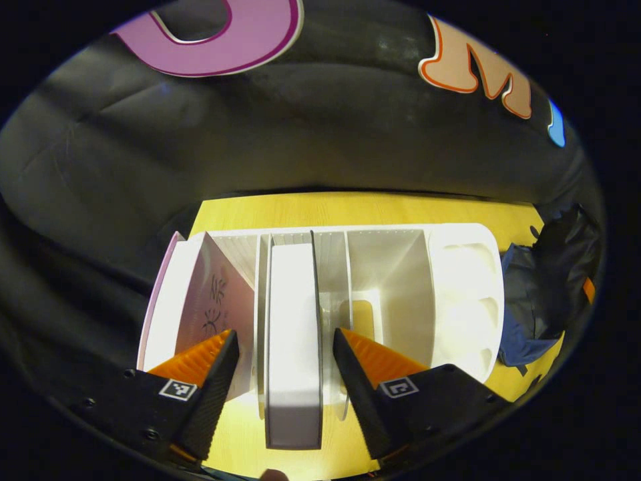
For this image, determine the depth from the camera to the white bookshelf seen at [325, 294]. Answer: Maybe 339 millimetres.
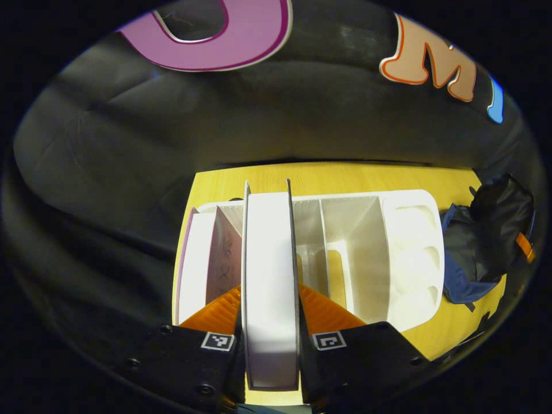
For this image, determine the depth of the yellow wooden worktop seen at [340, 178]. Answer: Maybe 493 millimetres.
